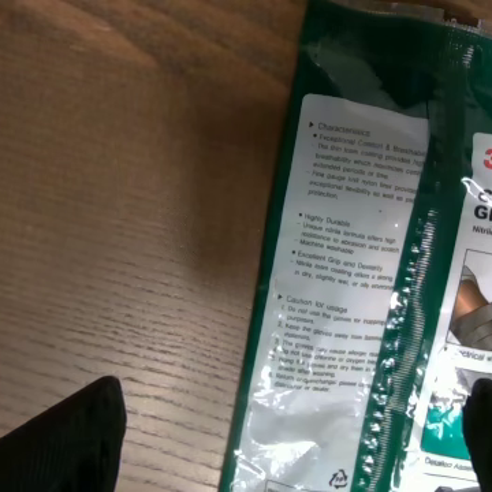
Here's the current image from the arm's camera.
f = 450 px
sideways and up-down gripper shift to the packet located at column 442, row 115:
61 mm to the right / 42 mm up
